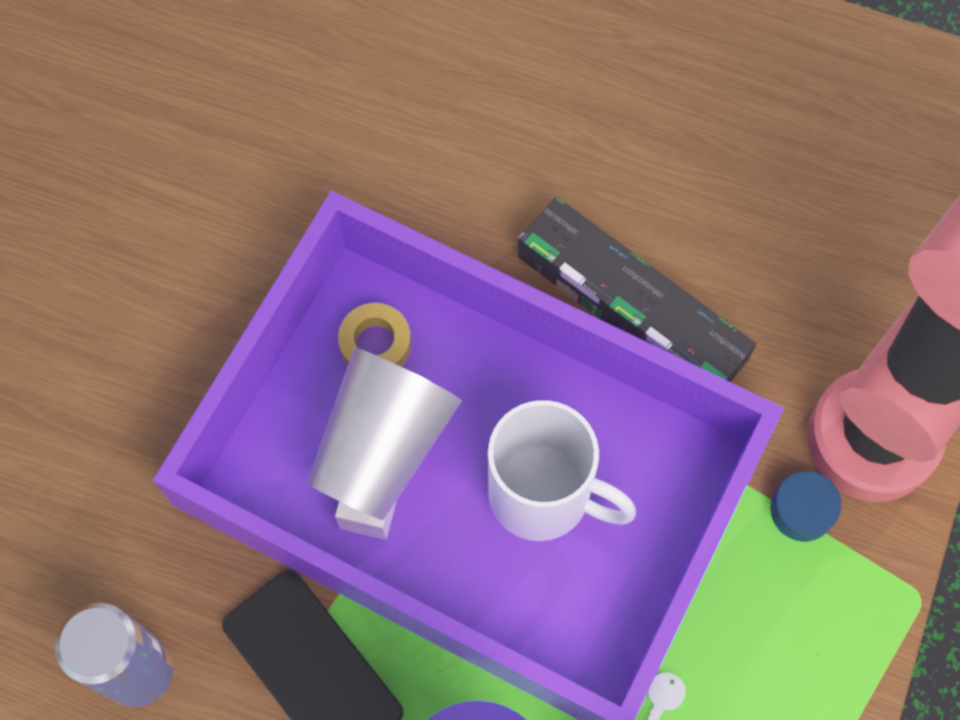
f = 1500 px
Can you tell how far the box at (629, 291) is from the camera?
~46.1 inches

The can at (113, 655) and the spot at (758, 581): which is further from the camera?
the spot at (758, 581)

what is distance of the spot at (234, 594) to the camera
~44.5 inches

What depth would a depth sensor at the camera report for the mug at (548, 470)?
~45.4 inches

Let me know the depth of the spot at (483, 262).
~48.1 inches

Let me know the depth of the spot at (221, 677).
~43.7 inches

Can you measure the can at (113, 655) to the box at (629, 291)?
~18.6 inches

